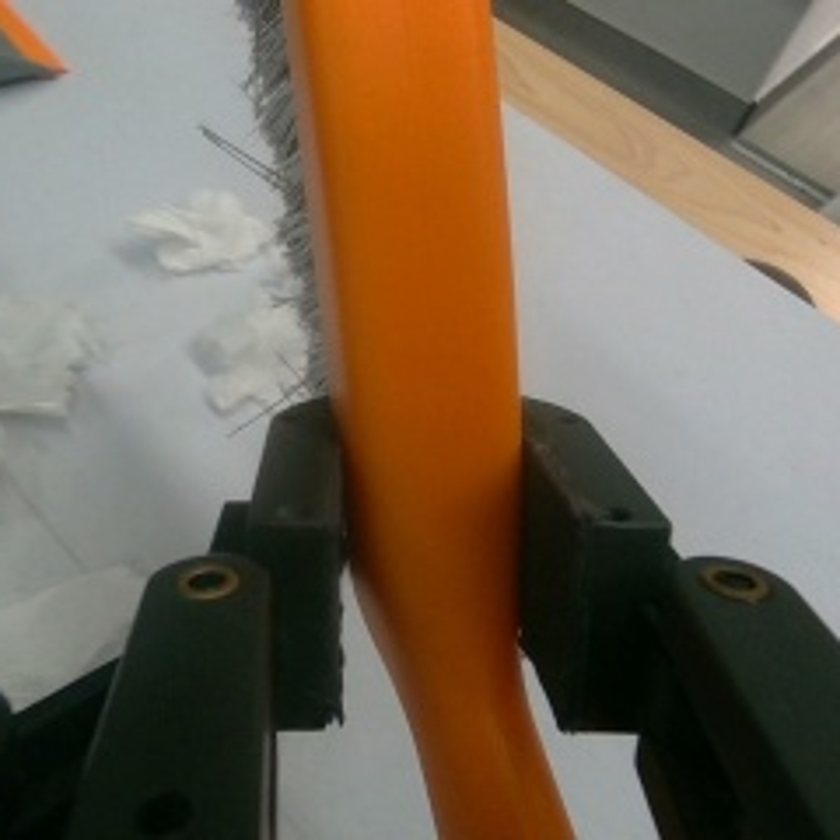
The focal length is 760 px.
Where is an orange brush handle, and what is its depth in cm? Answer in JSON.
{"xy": [390, 57], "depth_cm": 8.0}
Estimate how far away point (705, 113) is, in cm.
157.7
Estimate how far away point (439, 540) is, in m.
0.091
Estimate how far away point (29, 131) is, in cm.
33.2
